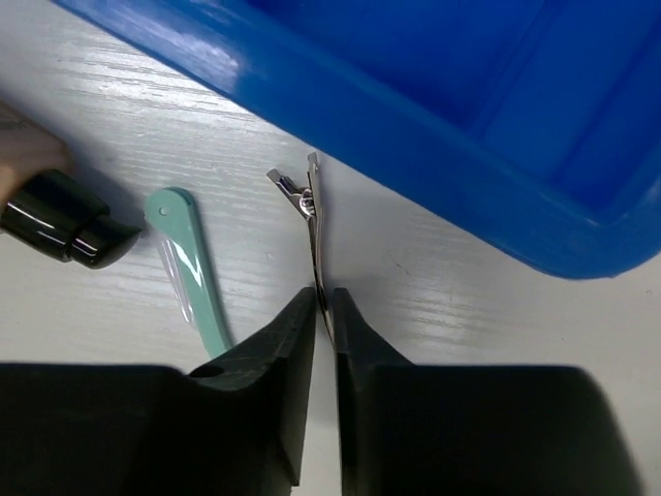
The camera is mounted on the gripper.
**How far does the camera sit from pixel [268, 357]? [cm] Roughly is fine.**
8 centimeters

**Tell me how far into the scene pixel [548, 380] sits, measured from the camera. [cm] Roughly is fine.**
3 centimeters

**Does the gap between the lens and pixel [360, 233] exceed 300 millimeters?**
No

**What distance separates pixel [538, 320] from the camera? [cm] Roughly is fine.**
15 centimeters

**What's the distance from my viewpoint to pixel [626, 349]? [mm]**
156 millimeters

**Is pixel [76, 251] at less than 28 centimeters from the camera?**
Yes

